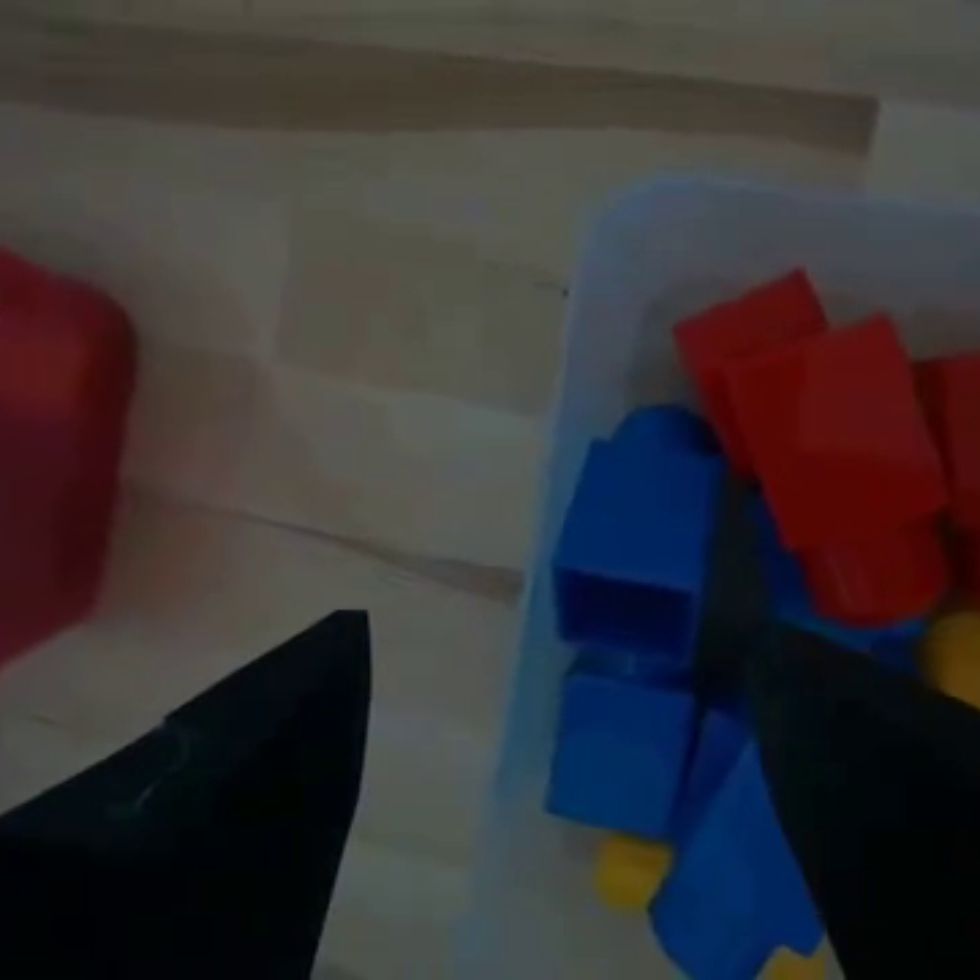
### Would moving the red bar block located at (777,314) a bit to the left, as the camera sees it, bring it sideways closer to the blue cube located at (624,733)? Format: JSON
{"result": "yes"}

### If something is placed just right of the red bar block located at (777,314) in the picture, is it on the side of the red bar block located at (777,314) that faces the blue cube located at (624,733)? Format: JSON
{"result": "no"}

